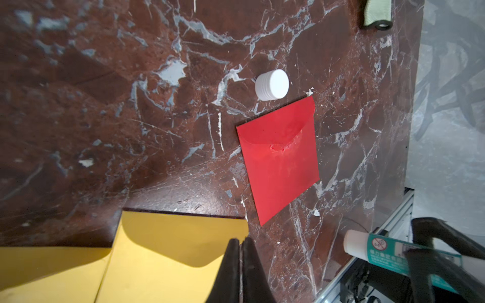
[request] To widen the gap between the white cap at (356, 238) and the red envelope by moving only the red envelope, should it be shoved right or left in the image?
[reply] left
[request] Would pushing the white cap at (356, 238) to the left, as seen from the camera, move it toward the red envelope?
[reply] yes
